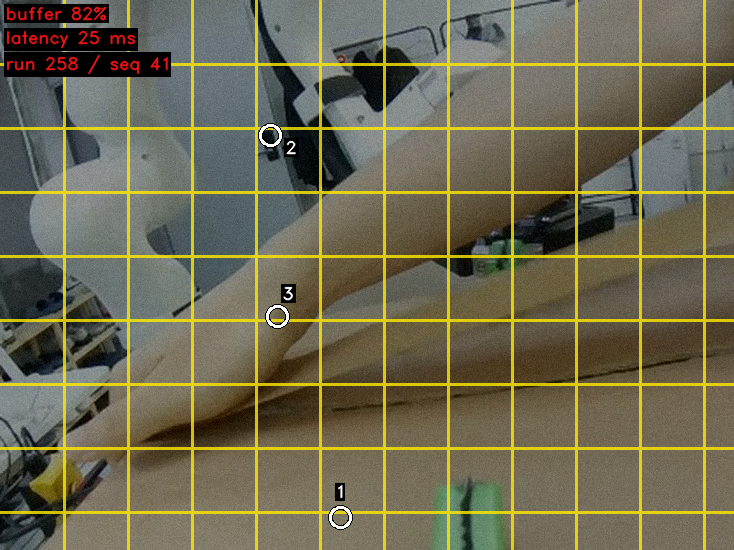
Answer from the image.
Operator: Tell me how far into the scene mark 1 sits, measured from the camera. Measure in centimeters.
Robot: Approximately 18.7 centimeters.
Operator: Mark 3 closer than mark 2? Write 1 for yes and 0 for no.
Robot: 1
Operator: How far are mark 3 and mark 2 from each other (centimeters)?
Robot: Somewhere around 367.0 centimeters.
